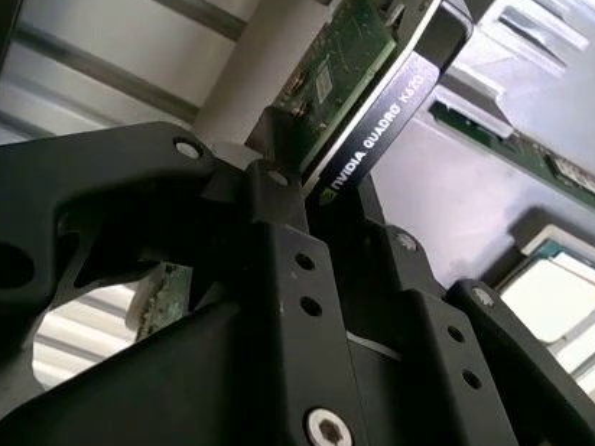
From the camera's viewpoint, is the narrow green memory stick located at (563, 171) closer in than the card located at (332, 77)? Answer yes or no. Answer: no
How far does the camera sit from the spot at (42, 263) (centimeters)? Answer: 6.9 centimeters
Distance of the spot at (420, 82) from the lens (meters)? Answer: 0.117 meters
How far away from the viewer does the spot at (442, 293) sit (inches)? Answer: 4.5 inches
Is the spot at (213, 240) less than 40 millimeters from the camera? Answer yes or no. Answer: no
